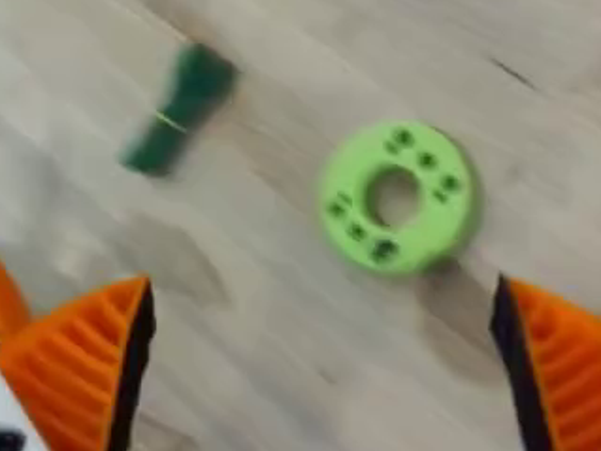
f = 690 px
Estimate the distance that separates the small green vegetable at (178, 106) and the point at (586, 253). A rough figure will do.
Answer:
About 0.26 metres
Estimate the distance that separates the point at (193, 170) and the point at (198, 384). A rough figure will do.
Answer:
About 0.15 metres
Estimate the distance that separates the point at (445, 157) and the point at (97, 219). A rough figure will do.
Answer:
About 0.26 metres
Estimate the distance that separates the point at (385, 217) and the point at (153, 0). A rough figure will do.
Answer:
About 0.23 metres
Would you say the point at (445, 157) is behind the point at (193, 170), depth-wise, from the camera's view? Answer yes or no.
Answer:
No
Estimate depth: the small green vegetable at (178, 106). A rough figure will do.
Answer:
About 0.45 metres
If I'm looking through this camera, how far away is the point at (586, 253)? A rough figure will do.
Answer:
About 0.37 metres
